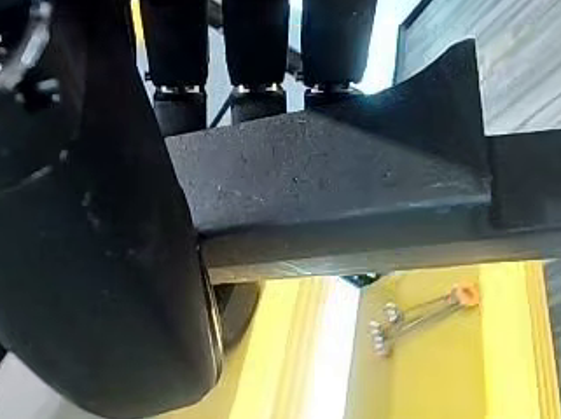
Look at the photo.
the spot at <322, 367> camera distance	63.3 cm
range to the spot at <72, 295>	6.1 cm
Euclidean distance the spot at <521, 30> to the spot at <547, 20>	9.2 cm
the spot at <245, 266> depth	10.0 cm
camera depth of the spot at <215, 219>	9.7 cm
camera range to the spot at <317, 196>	9.7 cm
